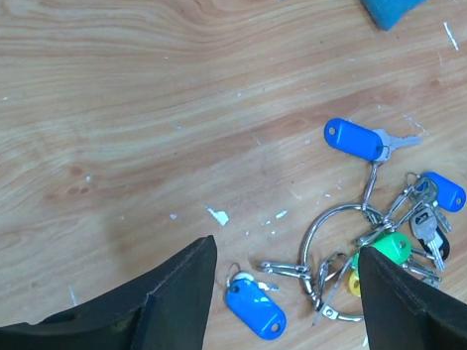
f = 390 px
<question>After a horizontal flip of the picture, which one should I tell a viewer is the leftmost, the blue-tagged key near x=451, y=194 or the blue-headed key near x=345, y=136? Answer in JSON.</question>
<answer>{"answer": "the blue-tagged key"}</answer>
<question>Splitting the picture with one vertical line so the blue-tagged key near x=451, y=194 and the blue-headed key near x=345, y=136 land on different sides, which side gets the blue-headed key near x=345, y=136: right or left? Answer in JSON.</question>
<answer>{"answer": "left"}</answer>
